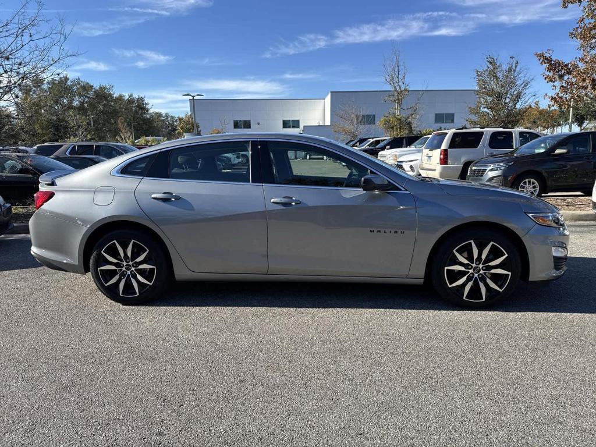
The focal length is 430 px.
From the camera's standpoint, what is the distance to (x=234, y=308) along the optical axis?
4133 millimetres

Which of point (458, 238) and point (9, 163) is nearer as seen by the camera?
point (458, 238)

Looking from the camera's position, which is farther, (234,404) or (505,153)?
(505,153)

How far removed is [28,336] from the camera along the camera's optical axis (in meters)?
3.62

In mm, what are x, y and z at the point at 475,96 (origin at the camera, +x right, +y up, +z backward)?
(21900, 15643, -53375)

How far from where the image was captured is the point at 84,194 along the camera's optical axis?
420cm

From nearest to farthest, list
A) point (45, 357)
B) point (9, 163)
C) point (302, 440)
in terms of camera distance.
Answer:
1. point (302, 440)
2. point (45, 357)
3. point (9, 163)

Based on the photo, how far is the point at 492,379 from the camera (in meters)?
2.84

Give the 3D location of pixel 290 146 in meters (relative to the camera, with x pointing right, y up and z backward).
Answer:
(-0.07, 0.74, -4.14)

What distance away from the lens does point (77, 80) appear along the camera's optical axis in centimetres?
5084

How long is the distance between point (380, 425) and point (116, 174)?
10.8ft

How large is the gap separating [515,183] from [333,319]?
748cm

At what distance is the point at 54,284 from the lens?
4930mm

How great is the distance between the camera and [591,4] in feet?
34.6

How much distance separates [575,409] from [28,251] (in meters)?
7.09

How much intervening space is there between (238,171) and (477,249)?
232 centimetres

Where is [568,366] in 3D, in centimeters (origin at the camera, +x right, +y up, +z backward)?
(186, -99, -298)

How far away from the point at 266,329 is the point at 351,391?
112 cm

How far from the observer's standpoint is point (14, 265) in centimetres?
580

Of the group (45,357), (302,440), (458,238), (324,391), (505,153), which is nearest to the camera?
(302,440)

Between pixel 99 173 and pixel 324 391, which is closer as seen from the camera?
pixel 324 391

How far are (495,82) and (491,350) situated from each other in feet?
96.7

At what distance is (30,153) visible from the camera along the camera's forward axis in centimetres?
1068
